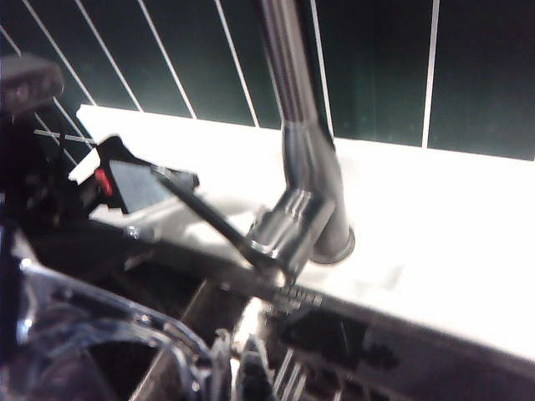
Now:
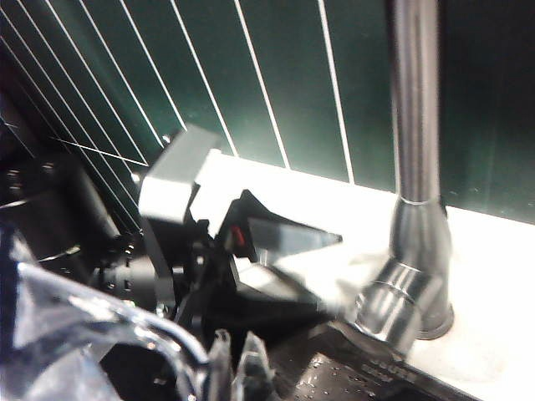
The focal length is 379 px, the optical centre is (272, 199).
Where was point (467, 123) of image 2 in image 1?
[348, 50]
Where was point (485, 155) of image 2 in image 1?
[368, 83]
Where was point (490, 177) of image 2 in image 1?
[375, 105]
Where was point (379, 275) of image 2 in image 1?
[278, 204]
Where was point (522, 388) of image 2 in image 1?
[414, 294]
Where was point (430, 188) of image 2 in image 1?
[308, 108]
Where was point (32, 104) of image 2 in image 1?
out of view
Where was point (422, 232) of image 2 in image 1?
[308, 155]
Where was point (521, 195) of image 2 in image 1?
[403, 120]
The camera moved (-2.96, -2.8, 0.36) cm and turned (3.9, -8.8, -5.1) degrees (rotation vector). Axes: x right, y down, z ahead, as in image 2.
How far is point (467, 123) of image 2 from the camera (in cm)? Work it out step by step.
In image 1: (348, 50)
Lens distortion: small
With the camera's turn undone = (348, 50) rotated by (-3.9, 8.8, 5.1) degrees = (421, 83)
Disparity in x = 421 - 467 = -46 px
Pixels from centre = 421 - 272 = 149 px
Depth = (focal length × move right - pixels from centre × move ahead) / disparity = (379 × (-2.96) - 149 × 0.36) / (-46) = (-1121.84 - 53.64) / (-46) = -1175.48 / (-46) = 25.6 cm
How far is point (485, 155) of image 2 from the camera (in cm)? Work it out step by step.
In image 1: (368, 83)
Lens distortion: small
With the camera's turn undone = (368, 83) rotated by (-3.9, 8.8, 5.1) degrees = (440, 117)
Disparity in x = 440 - 485 = -45 px
Pixels from centre = 440 - 272 = 168 px
Depth = (focal length × move right - pixels from centre × move ahead) / disparity = (379 × (-2.96) - 168 × 0.36) / (-45) = (-1121.84 - 60.48) / (-45) = -1182.32 / (-45) = 26.3 cm
